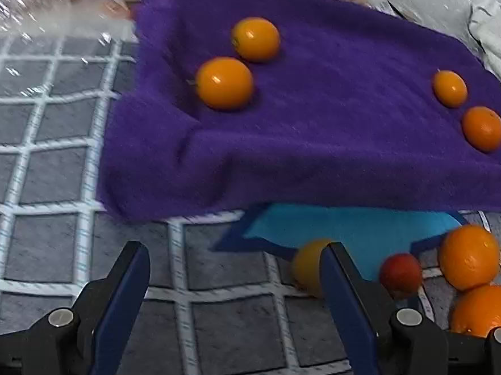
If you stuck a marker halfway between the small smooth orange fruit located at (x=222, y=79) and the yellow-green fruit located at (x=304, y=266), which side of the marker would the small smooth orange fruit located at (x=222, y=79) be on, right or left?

left

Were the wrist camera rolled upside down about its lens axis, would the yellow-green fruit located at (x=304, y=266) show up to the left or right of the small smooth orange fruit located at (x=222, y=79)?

left

